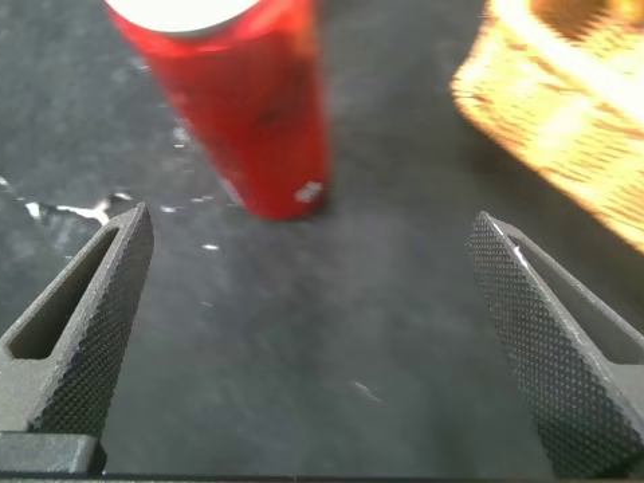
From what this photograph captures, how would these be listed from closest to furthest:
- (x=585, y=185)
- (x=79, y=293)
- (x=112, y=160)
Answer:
(x=79, y=293)
(x=585, y=185)
(x=112, y=160)

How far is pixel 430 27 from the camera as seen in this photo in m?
0.265

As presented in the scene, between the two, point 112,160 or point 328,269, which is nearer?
point 328,269

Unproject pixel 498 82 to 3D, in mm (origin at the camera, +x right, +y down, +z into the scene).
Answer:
(83, -75, 216)

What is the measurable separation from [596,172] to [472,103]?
0.068 m

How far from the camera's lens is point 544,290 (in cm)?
9.7

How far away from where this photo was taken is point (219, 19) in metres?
0.098

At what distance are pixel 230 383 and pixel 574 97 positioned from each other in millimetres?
196

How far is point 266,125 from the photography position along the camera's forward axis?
0.142 metres

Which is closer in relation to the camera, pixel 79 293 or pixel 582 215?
pixel 79 293

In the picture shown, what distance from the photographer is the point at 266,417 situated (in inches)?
8.09

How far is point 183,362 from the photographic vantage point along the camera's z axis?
21.5cm

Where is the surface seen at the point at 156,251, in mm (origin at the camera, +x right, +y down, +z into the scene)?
(-91, 6, 232)

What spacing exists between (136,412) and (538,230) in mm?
220

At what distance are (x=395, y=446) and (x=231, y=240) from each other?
0.420 feet

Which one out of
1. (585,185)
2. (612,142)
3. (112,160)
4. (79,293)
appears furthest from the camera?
(112,160)

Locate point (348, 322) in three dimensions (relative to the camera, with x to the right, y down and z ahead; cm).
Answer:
(1.2, 4.0, 21.7)

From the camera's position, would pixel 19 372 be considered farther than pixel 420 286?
No

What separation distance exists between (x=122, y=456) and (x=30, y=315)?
158 mm

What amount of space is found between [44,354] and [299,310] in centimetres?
14.7

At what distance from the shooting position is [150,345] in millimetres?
218

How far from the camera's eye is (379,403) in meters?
0.206

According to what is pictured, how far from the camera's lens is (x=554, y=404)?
90 mm
